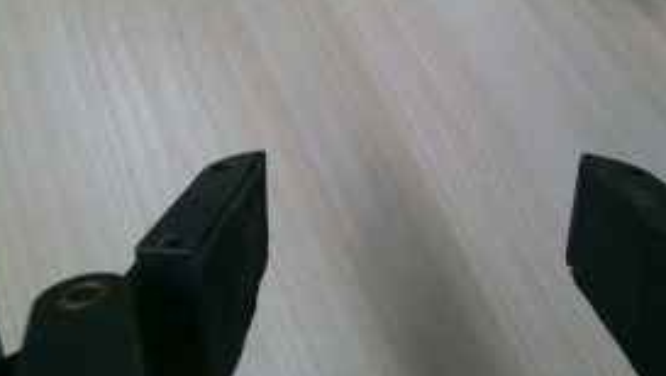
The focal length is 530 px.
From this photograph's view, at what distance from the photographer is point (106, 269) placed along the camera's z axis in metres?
0.17

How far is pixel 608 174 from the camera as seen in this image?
0.09 m

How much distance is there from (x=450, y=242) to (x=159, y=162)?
9.3 centimetres

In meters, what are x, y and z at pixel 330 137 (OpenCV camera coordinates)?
(0.000, -0.016, 0.165)

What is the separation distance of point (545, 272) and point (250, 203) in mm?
96

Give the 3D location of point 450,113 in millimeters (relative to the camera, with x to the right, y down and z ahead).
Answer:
(36, -23, 161)

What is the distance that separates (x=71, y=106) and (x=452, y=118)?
125 millimetres

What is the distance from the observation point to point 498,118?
15.8 centimetres

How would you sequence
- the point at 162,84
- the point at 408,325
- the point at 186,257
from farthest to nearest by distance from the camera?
the point at 162,84
the point at 408,325
the point at 186,257

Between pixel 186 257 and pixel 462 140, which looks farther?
pixel 462 140

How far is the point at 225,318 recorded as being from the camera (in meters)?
0.08

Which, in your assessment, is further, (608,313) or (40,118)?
(40,118)

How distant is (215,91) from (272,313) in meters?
0.07

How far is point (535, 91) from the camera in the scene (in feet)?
0.52

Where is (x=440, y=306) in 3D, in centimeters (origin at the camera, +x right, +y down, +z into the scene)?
(3.1, 3.3, 15.1)

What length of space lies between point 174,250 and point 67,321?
0.01 metres

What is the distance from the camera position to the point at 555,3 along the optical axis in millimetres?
162

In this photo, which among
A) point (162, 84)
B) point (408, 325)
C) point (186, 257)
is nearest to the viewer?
point (186, 257)

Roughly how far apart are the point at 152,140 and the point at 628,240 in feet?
0.46

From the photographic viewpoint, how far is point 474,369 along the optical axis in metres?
0.15

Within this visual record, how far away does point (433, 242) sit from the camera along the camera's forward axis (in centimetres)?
15.5

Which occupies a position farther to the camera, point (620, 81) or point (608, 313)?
point (620, 81)

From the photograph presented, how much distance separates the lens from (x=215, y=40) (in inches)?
6.94
